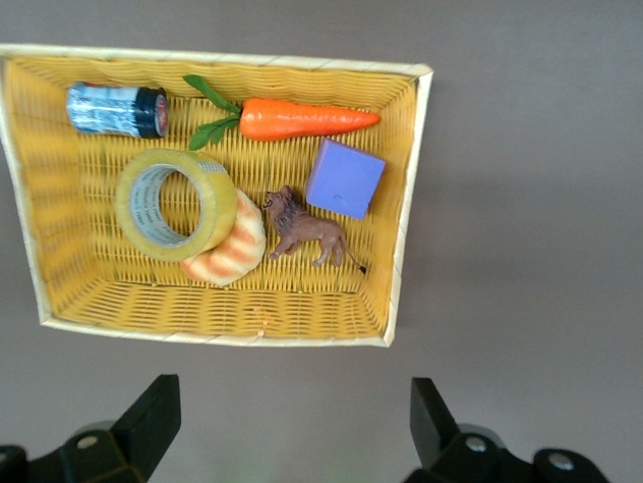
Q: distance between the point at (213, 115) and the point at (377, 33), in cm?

Straight line: 19.0 centimetres.

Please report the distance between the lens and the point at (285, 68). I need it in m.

Maybe 0.353 metres.

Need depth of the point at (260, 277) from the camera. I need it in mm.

Looks like 475 millimetres.

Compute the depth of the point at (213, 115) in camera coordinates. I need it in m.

I'd say 0.418 metres.

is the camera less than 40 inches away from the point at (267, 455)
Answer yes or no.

Yes

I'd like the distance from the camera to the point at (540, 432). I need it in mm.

565 millimetres from the camera.

